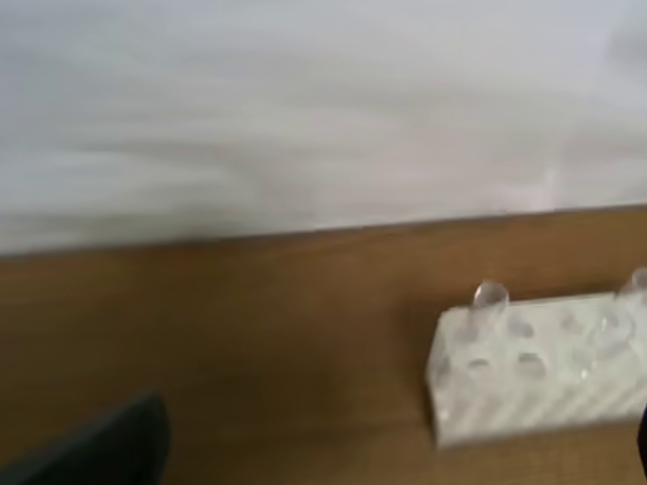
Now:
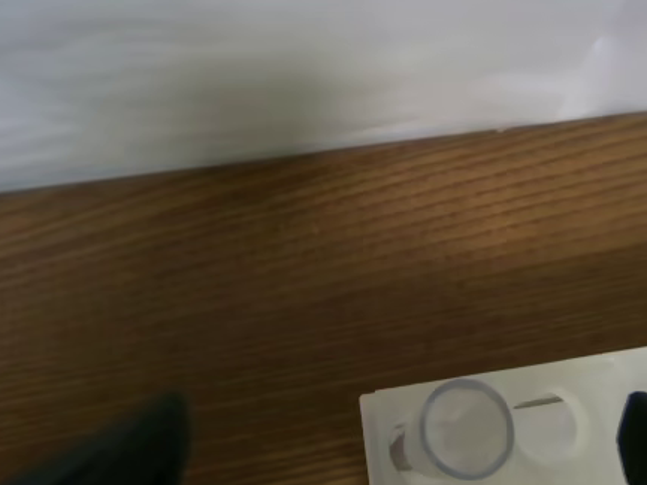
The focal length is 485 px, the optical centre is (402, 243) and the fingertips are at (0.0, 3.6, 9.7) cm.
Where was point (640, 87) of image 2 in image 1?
[579, 193]
